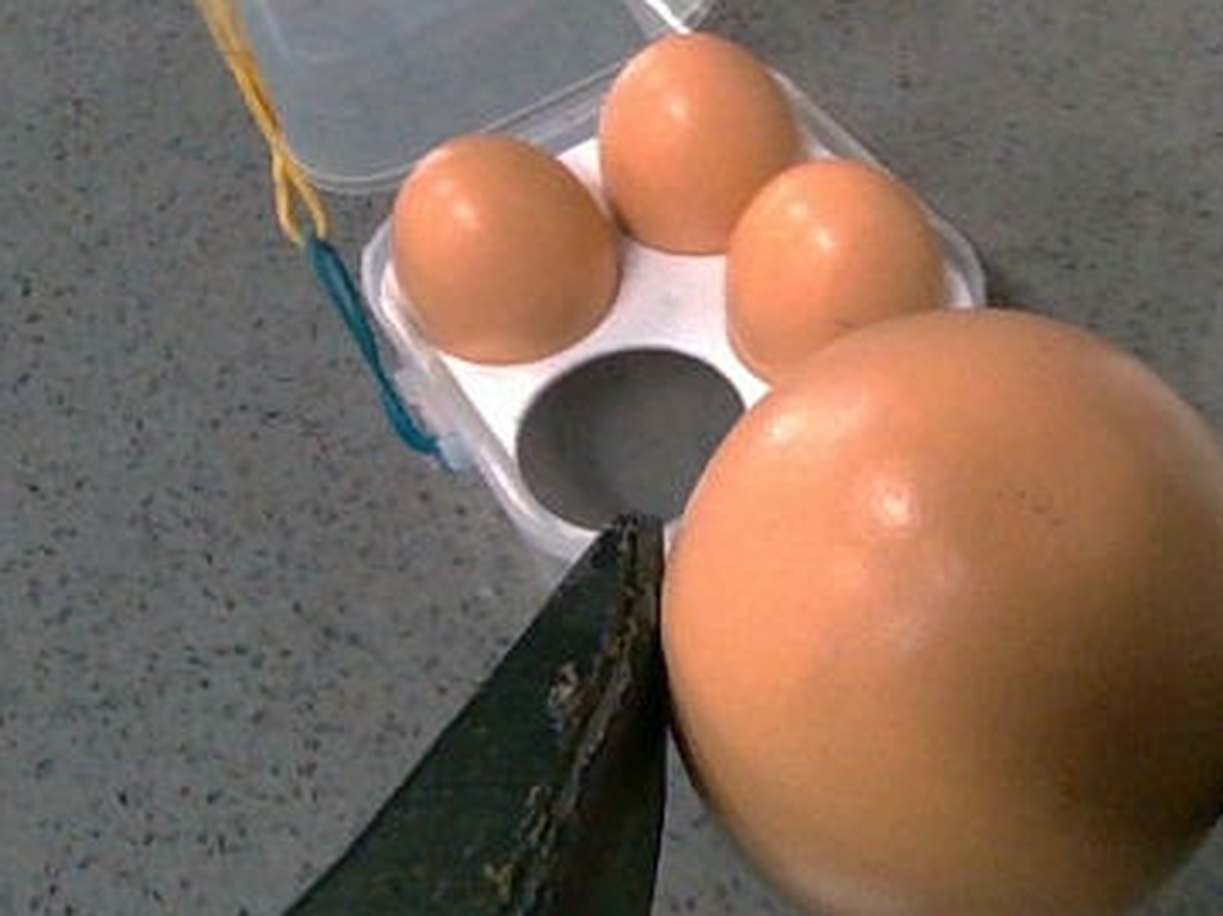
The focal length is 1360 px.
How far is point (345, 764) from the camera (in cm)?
24.1
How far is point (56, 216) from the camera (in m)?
0.34
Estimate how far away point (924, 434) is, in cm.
8.0
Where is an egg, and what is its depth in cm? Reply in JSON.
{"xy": [969, 590], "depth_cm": 7.6}
